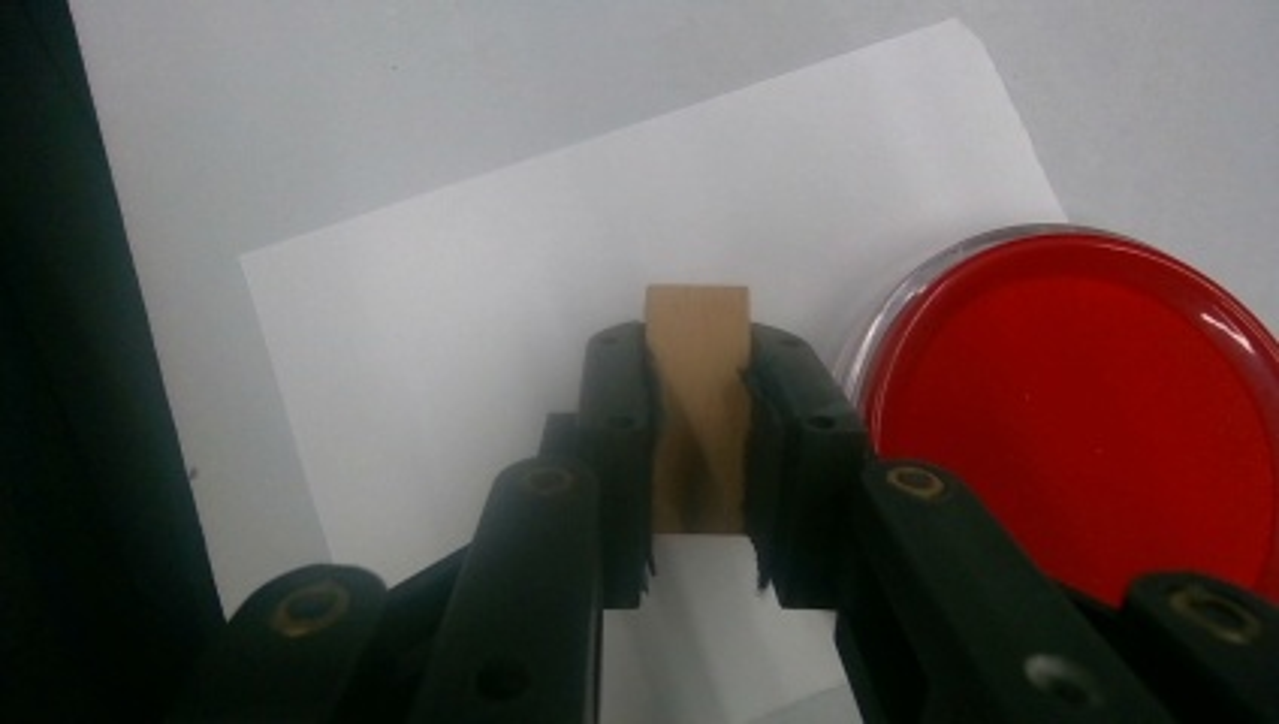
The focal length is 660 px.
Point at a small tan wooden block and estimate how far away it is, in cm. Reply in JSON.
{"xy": [695, 315], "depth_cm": 9.3}
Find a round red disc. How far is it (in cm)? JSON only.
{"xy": [1072, 381], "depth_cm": 10.7}
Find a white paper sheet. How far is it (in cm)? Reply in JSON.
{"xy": [788, 188], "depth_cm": 12.2}
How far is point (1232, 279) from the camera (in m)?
0.124
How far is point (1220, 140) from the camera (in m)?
0.129
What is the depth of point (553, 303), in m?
0.116
